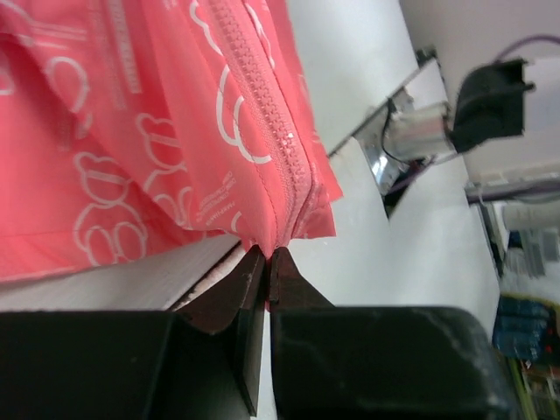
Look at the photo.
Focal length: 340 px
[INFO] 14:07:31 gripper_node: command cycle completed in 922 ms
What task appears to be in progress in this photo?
Gripping or handling a fabric item
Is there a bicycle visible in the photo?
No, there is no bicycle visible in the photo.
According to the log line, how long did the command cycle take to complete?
The command cycle took 922 ms to complete.
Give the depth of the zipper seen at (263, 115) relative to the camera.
~13.3 cm.
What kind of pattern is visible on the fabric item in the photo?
The fabric bears white outlined shapes made up of rounded, looping lines.
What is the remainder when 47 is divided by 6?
Five
